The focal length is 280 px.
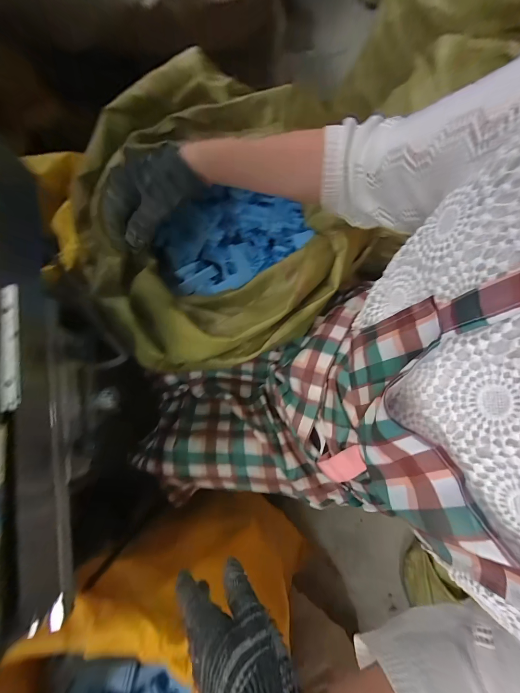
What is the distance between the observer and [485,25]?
659mm

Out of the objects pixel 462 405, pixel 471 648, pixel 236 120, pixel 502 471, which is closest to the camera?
pixel 502 471

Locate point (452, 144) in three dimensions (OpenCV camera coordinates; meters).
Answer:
(0.150, -0.157, 0.214)

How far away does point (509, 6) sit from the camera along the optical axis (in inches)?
25.29

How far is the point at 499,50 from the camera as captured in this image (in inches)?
28.48

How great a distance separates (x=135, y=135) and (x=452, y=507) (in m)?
0.617

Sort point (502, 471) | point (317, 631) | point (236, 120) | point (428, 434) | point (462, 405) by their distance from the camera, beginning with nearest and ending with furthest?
point (502, 471), point (462, 405), point (428, 434), point (236, 120), point (317, 631)

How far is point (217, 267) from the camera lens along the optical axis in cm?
61.5

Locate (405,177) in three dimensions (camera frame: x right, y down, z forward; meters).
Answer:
(0.140, -0.162, 0.263)

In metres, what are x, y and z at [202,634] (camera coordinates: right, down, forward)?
(-0.050, 0.246, 0.236)

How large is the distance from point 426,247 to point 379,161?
0.123m

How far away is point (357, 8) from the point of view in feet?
4.963

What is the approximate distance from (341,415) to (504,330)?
0.679 feet

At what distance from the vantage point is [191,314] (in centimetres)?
44.0

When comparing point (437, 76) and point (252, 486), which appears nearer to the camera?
point (252, 486)

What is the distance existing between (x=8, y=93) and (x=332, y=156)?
1.356 metres

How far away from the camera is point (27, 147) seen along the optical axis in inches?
45.88

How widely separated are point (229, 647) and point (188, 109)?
629mm

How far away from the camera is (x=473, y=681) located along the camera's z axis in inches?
8.91

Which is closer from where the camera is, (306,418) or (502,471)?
(502,471)

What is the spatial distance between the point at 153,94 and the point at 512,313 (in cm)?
53.6

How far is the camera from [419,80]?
0.743 m
